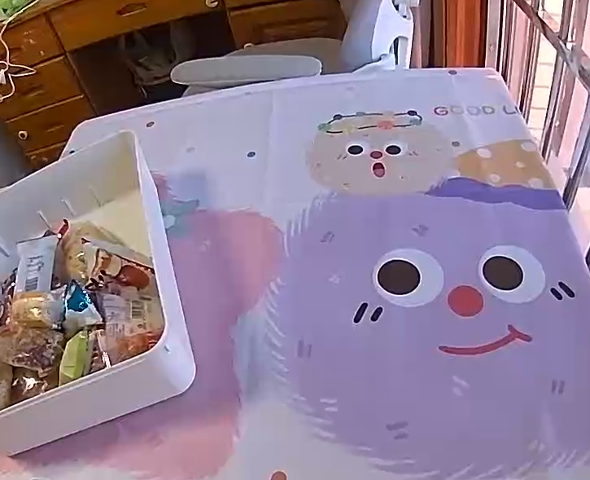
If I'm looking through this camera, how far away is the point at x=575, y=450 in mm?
329mm
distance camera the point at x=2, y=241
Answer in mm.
587mm
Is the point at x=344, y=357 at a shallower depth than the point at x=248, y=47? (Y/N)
Y
